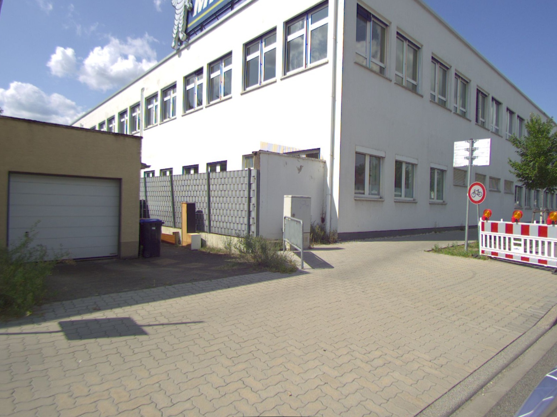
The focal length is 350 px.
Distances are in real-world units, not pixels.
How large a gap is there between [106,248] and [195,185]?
13.2 feet

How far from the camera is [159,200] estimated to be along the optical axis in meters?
14.7

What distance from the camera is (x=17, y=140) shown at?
7.87m

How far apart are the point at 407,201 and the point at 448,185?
4367 millimetres

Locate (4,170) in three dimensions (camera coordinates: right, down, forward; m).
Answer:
(-6.13, -0.81, 7.74)

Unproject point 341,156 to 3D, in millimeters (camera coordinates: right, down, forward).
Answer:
(2132, -1691, 11671)

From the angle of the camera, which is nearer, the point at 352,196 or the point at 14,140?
the point at 14,140

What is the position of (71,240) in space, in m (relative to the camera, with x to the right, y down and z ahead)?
(-5.33, 0.80, 8.92)

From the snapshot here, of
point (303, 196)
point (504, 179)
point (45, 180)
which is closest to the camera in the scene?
point (45, 180)

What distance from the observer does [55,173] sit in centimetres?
846

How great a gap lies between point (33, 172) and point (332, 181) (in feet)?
27.8

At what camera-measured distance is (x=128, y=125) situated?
2726 centimetres

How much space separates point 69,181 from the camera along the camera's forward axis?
884cm

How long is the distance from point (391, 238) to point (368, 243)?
6.69 feet

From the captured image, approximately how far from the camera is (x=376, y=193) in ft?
44.1

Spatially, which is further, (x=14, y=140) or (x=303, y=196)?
(x=303, y=196)

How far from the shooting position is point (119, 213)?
9.46 meters

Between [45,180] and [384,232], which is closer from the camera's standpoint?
[45,180]

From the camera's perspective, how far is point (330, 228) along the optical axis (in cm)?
1180

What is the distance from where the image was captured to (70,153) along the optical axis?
8584mm

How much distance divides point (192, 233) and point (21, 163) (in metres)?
5.19

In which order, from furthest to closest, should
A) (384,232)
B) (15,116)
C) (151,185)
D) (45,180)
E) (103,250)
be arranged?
(151,185)
(384,232)
(103,250)
(45,180)
(15,116)

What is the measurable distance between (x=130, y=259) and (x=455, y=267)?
26.7ft
